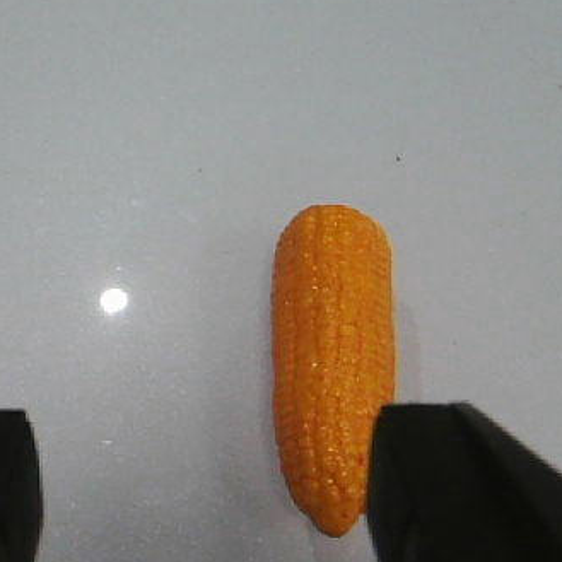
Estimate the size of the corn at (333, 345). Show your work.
Real span ≈ 13.0 cm
Edge pixels: (333, 205), (333, 535)
Span in the image = 535 - 205 = 330 px
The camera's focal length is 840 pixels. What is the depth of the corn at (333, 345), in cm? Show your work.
Distance from the camera = focal length * real span / span in the image = 840 * 13.0 / 330 = 33.1 cm
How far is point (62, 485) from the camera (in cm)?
34.6
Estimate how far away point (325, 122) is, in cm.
43.7
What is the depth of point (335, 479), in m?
0.299
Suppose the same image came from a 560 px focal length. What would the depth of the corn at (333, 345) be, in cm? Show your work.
Distance from the camera = focal length * real span / span in the image = 560 * 13.0 / 330 = 22.1 cm
